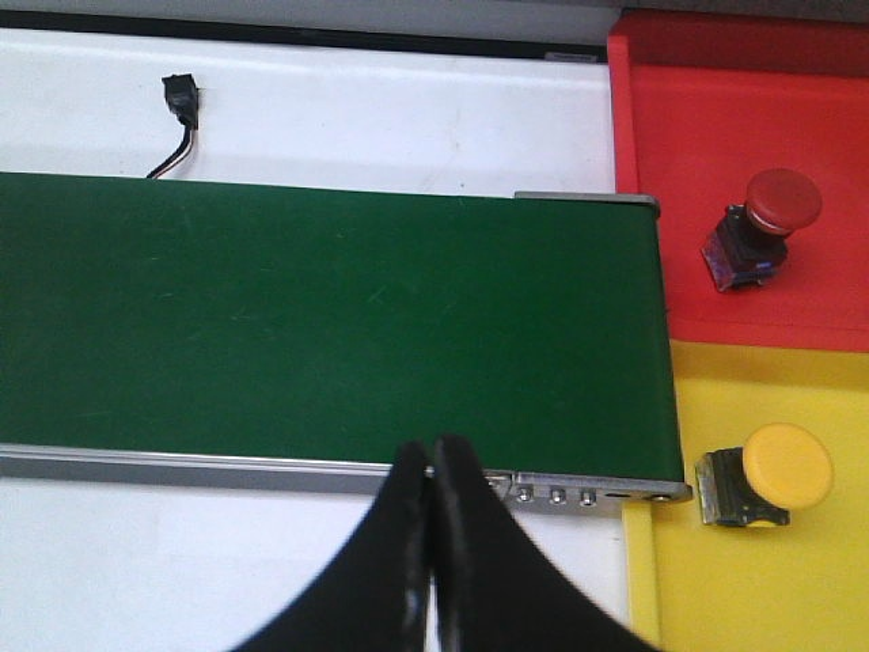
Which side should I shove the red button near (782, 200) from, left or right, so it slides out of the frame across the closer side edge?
left
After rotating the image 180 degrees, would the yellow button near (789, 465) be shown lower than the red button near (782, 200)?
no
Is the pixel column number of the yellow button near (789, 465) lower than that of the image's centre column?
no
